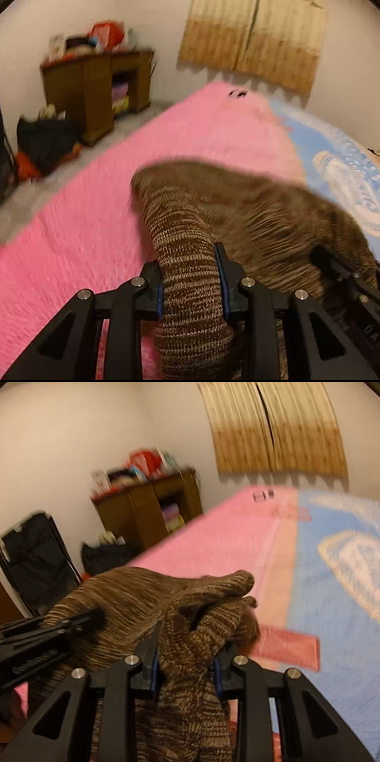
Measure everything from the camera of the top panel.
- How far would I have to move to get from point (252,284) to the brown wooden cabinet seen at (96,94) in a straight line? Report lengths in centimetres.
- 135.1 cm
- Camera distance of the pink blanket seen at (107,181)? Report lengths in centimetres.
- 18.1 cm
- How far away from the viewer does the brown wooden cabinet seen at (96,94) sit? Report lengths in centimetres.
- 99.4 cm
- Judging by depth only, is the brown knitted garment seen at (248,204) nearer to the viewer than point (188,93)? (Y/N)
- Y
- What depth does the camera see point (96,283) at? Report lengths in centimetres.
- 10.4 cm
